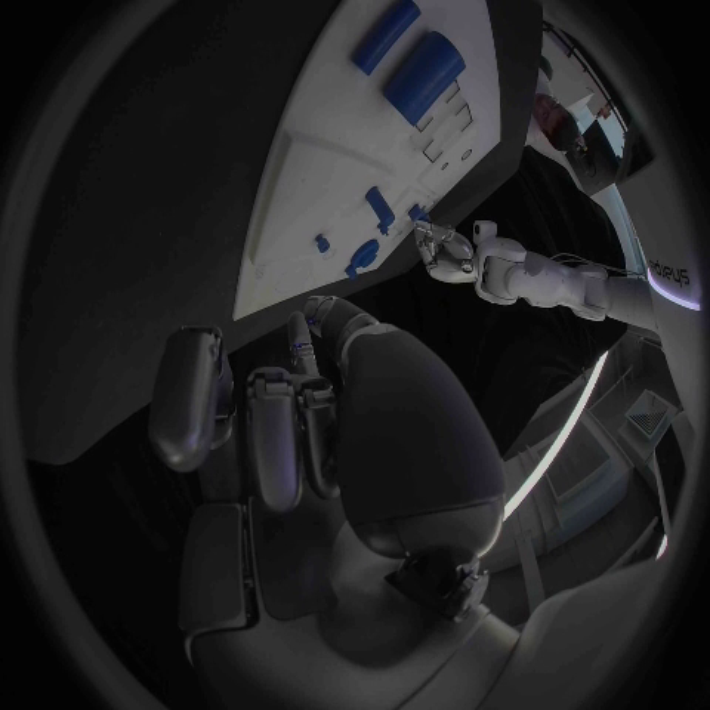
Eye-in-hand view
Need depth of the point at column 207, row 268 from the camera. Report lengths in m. 0.150
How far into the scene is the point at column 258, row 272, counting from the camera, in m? 0.204
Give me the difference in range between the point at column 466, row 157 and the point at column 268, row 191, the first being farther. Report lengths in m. 0.111
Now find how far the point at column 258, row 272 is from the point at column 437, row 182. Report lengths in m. 0.308
